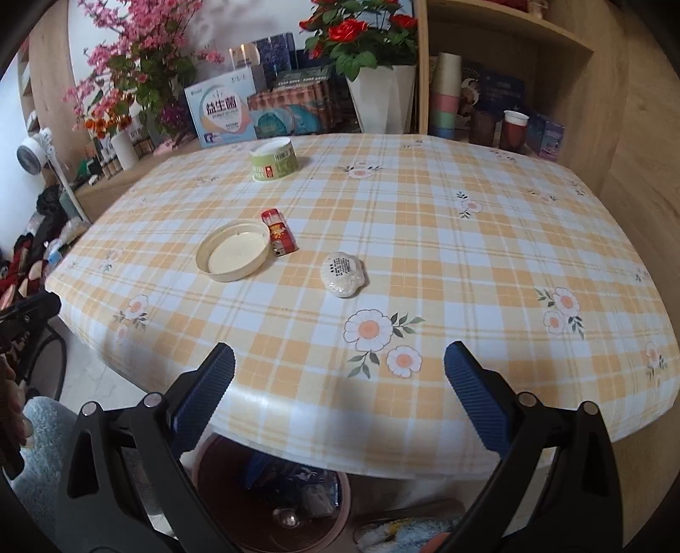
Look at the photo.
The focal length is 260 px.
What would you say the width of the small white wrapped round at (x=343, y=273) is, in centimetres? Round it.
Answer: Just about 4 centimetres.
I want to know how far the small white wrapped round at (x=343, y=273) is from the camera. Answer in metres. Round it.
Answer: Close to 0.23 metres.
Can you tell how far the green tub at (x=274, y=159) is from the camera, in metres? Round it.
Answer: 0.38 metres from the camera.
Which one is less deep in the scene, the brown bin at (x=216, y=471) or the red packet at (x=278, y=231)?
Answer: The red packet.
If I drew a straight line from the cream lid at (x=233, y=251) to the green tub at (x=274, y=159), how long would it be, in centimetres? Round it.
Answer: Best guess: 18 centimetres.
